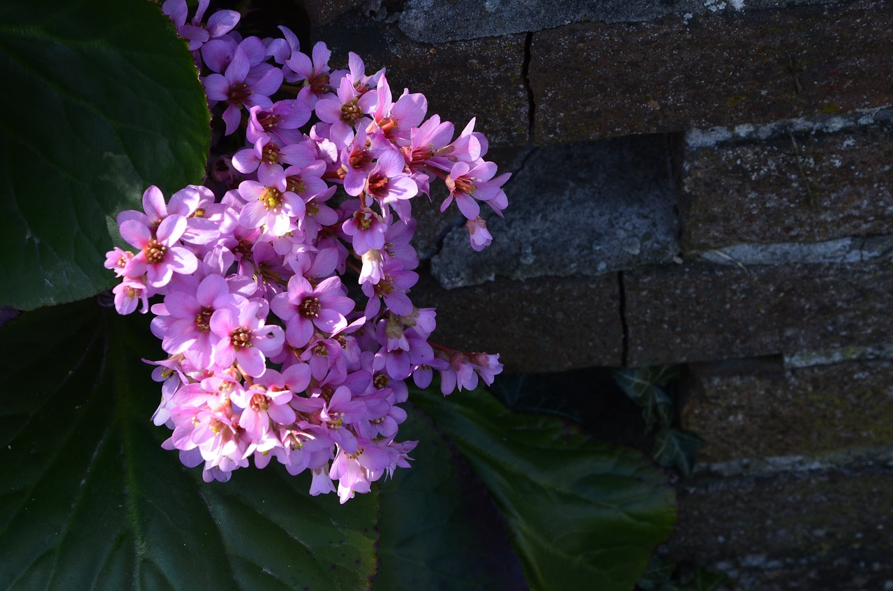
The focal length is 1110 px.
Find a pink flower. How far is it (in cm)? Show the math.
Position in the image: (242, 86)
Opposite edges: (212, 100), (277, 68)
Apparent size = √((277 - 212)² + (100 - 68)²) = 72 px
True size ≈ 2.3 cm
Depth = focal length × true size / apparent size = 1110 × 2.3 / 72 = 35.5 cm
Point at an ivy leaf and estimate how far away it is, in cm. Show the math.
Position in the image: (649, 392)
Opposite edges: (636, 368), (669, 425)
Apparent size = √((669 - 636)² + (425 - 368)²) = 66 px
True size ≈ 3.1 cm
Depth = focal length × true size / apparent size = 1110 × 3.1 / 66 = 52.1 cm
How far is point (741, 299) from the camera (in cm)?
47.0
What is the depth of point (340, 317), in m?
0.34
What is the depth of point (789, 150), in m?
0.43
